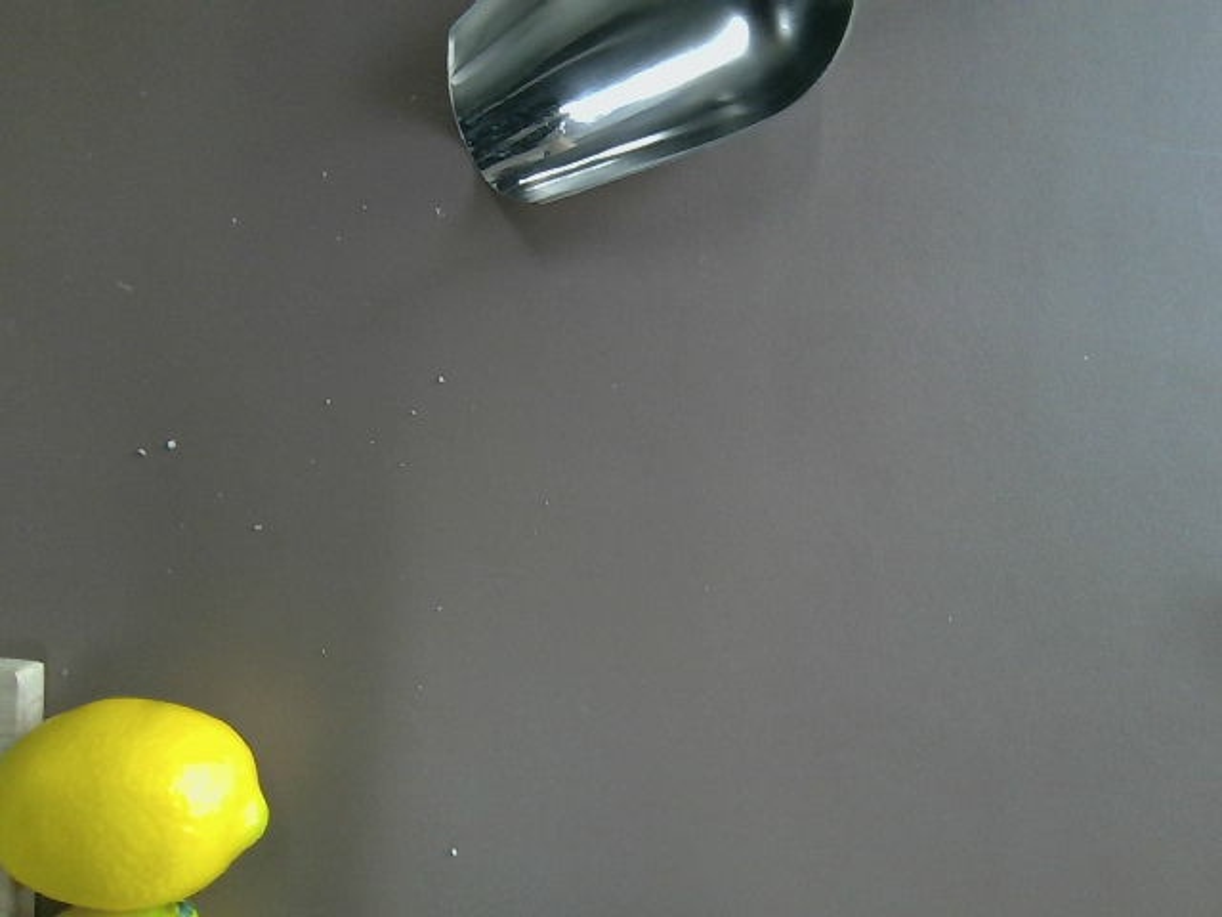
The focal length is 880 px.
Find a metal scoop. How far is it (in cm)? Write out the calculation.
Pixel: (575, 94)
Opposite edges: (451, 101), (795, 101)
Size in pixels = 795 - 451 = 344 px
True size: about 12.3 cm
Depth = focal length * true size / size in pixels = 880 * 12.3 / 344 = 31.5 cm
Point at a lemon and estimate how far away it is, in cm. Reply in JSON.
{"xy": [134, 803], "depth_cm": 27.9}
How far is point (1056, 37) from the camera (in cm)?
34.5
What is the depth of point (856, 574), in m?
0.347
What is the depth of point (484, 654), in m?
0.340
